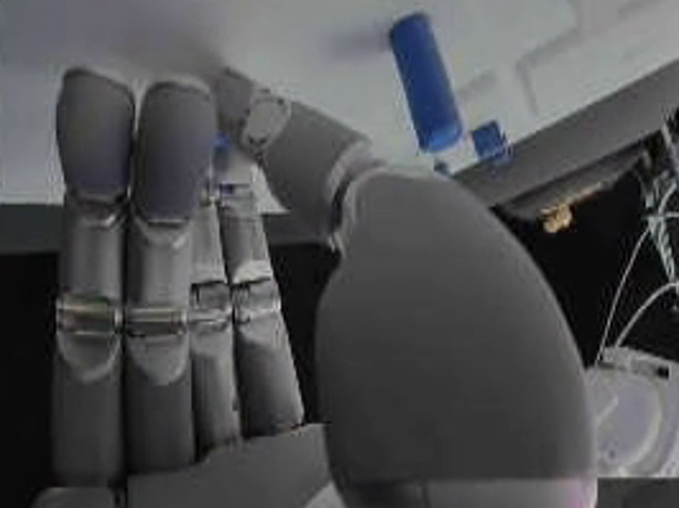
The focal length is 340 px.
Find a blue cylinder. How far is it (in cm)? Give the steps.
Position in the image: (425, 77)
Opposite edges: (408, 17), (443, 148)
Apparent span = sqrt((443 - 408)^2 + (148 - 17)^2) = 136 px
Physical span: about 4.1 cm
Depth = focal length * physical span / apparent span = 340 * 4.1 / 136 = 10.2 cm
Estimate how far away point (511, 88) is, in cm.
19.8
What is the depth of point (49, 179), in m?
0.155
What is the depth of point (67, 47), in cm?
8.7
